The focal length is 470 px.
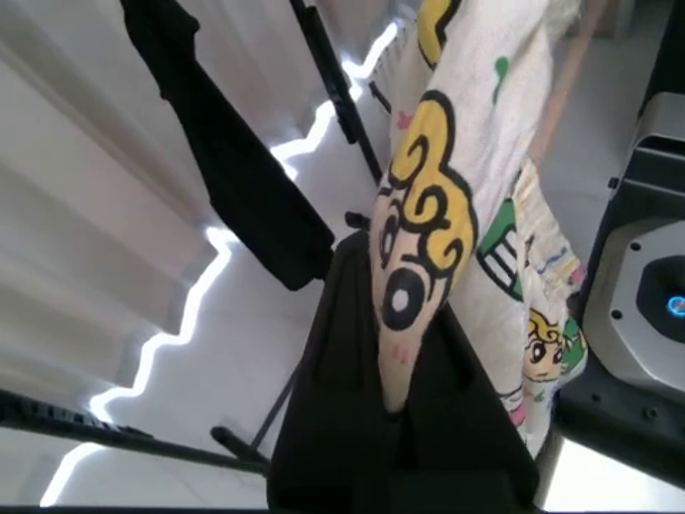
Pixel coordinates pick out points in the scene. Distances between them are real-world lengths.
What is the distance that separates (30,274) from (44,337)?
0.641 ft

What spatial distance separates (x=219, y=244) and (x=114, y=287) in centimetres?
33.3

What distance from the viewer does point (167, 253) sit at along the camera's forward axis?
1.267m

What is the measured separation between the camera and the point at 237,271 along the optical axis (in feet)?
4.845

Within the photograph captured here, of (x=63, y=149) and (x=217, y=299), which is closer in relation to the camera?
(x=63, y=149)

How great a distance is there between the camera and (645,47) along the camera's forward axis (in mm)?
1503

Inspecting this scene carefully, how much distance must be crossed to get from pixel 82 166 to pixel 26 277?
27.8 centimetres

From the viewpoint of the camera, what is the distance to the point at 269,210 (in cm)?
85.5

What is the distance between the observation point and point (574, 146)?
54.87 inches

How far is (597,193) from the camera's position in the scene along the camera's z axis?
4.274 ft

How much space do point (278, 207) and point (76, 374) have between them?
2.595ft

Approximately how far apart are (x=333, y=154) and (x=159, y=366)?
883mm

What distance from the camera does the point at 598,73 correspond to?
4.936 ft

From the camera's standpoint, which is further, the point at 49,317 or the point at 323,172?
the point at 323,172

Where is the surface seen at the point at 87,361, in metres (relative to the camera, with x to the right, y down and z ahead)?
(-0.687, 0.283, 1.231)

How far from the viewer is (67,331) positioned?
1.157 metres

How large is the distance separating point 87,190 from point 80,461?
31.79 inches

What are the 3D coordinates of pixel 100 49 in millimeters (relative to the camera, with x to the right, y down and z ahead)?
(-538, -462, 1014)

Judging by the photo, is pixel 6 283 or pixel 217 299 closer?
pixel 6 283

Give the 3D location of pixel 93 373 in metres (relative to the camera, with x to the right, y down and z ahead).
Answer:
(-0.685, 0.320, 1.256)

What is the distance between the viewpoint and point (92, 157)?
3.413 ft
